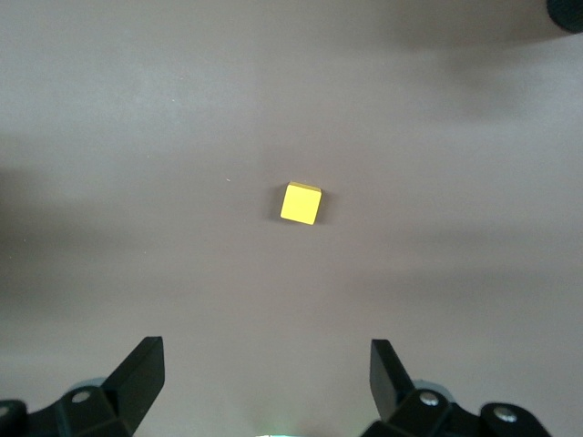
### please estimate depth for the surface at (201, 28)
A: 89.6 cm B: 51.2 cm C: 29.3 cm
B

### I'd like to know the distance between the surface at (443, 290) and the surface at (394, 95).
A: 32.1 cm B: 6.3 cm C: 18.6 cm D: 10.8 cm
A

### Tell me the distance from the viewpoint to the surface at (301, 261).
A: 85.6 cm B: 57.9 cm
B

